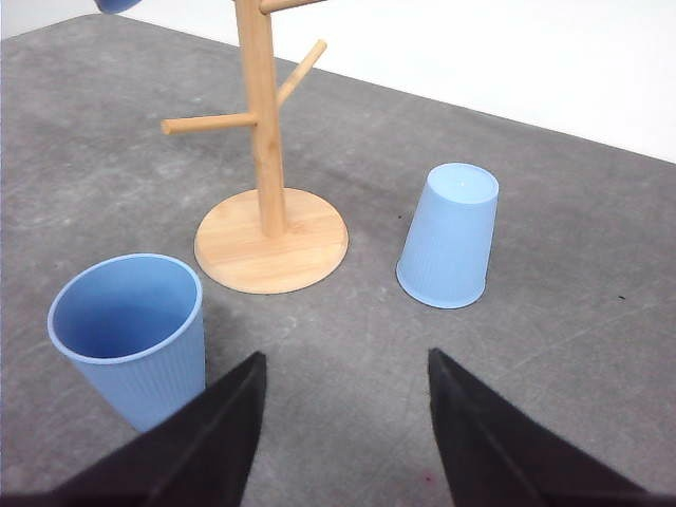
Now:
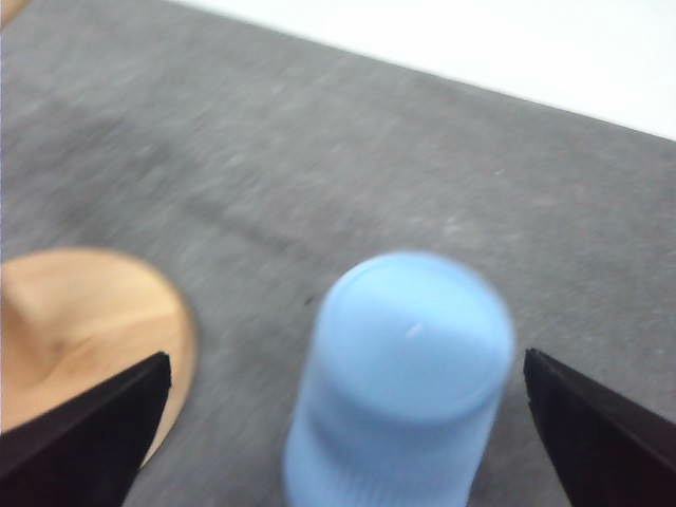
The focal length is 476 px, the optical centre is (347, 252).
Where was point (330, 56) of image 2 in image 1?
[398, 96]
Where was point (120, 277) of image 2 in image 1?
[306, 198]
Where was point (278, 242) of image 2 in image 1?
[380, 190]
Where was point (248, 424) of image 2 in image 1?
[377, 260]
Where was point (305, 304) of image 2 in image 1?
[398, 218]
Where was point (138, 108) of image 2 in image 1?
[288, 123]
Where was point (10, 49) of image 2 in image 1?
[199, 88]
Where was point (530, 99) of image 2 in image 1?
[527, 123]
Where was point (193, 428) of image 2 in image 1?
[351, 260]
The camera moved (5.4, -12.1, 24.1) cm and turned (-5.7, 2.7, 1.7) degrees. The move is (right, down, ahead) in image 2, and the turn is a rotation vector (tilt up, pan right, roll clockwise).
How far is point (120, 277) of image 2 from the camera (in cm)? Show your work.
In image 1: (306, 198)
Lens distortion: small
Without the rotation = (306, 198) rotated by (5.7, -2.7, -1.7) degrees = (280, 151)
Disparity in x = 280 - 120 = 160 px
Pixels from centre = 280 - 347 = -67 px
Depth = (focal length * move right - pixels from centre * move ahead) / disparity = (476 * 5.4 - (-67) * 24.1) / 160 = (2570.4 - (-1614.7)) / 160 = 4185.1 / 160 = 26.2 cm
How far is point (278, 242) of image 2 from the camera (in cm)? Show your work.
In image 1: (380, 190)
Lens distortion: small
Without the rotation = (380, 190) rotated by (5.7, -2.7, -1.7) degrees = (355, 141)
Disparity in y = 141 - 242 = -101 px
Pixels from centre = 141 - 252 = -111 px
Depth = (focal length * move down - pixels from centre * move ahead) / disparity = (476 * (-12.1) - (-111) * 24.1) / (-101) = (-5759.6 - (-2675.1)) / (-101) = -3084.5 / (-101) = 30.5 cm
